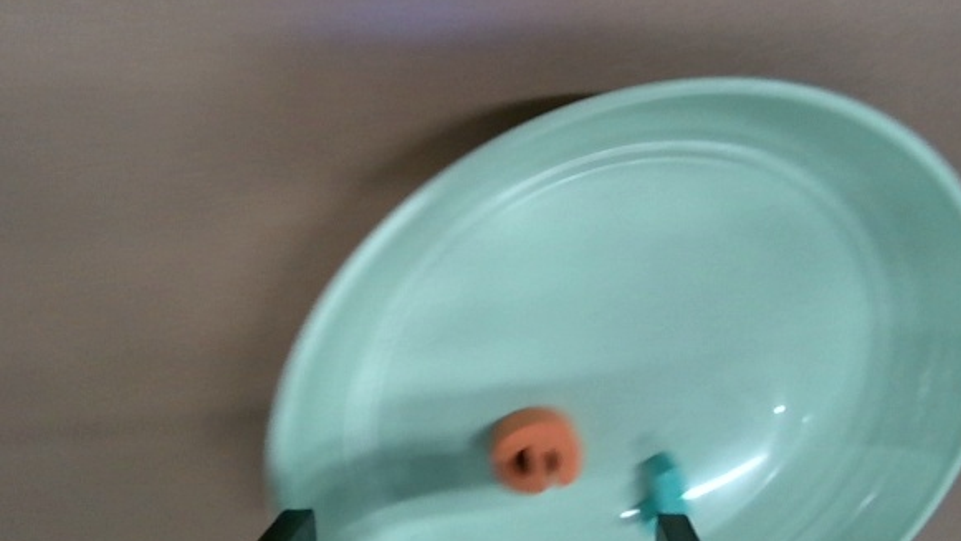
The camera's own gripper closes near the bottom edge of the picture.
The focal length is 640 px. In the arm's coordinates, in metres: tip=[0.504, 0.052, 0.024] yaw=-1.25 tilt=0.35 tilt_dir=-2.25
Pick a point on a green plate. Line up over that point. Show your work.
Green plate: at (740, 273)
Spot straight below the gripper: (478, 473)
Error right in the picture ≈ 0.075 m
Error up in the picture ≈ 0.055 m
Picture right, in the arm's axes = (cos(yaw), sin(yaw)) = (cos(-1.25), sin(-1.25)) = (0.315, -0.949)
Picture up, in the arm's axes = (-sin(yaw), cos(yaw)) = (0.949, 0.315)
Move = error right × picture right + error up × picture up = 0.075 × (0.315, -0.949) + 0.055 × (0.949, 0.315) = (0.076, -0.054) m
New position = tip + move = (0.504, 0.052) + (0.076, -0.054) = (0.580, -0.002) m
Distance to move = √(0.076² + (-0.054)²) = 0.093 m
Lined up to begin with (within 0.02 m)? 0.093 ≥ 0.02, so no
